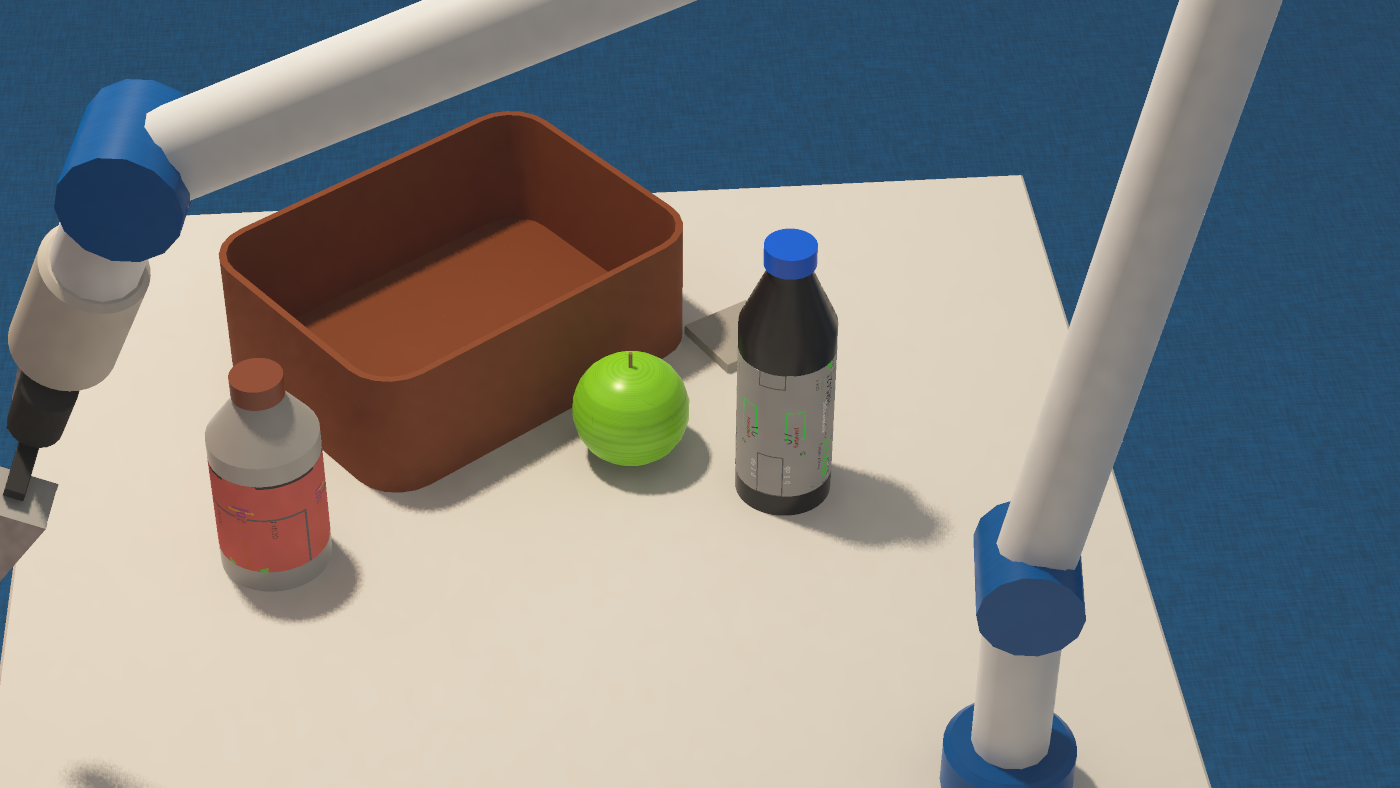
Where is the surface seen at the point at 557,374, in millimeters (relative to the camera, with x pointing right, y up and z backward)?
(-86, 12, -1718)

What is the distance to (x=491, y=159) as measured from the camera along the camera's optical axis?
1854 millimetres

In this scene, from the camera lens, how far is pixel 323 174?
10.720 ft

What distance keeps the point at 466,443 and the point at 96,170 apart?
0.558m

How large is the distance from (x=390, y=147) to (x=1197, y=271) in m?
0.935

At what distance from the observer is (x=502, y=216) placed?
6.189 ft

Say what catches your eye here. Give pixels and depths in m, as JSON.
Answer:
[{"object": "bottle", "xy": [786, 381], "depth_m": 1.605}]

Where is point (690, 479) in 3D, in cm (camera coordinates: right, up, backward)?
(-0.6, -5.1, -169.4)

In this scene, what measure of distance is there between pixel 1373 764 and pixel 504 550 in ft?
3.947

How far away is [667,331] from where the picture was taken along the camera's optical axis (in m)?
1.771

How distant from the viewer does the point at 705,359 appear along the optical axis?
1781 mm

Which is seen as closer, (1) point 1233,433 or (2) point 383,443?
(2) point 383,443

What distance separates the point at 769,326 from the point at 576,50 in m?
1.928

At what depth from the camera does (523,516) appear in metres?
1.668

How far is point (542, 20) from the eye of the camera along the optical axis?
1143 mm

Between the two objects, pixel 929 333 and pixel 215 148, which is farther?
pixel 929 333

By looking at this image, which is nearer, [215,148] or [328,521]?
[215,148]

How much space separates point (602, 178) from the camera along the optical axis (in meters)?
1.801
